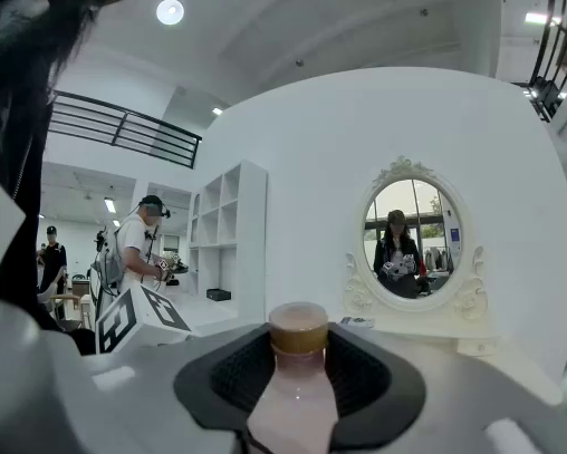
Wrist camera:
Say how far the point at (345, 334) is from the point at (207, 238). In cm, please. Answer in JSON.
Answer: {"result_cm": 172.1}
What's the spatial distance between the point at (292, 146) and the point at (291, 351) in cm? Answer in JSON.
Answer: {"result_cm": 136.6}
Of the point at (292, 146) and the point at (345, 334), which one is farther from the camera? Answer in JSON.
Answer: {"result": "point at (292, 146)"}
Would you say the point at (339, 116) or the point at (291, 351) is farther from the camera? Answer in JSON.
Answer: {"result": "point at (339, 116)"}
